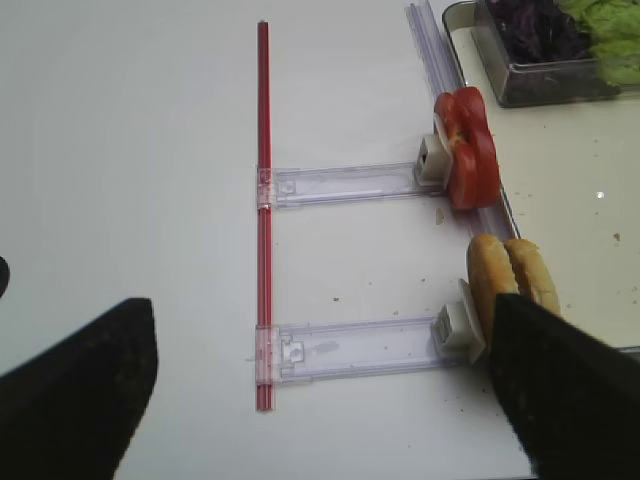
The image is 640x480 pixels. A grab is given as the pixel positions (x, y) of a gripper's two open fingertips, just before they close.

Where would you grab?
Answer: [[400, 149], [509, 146]]

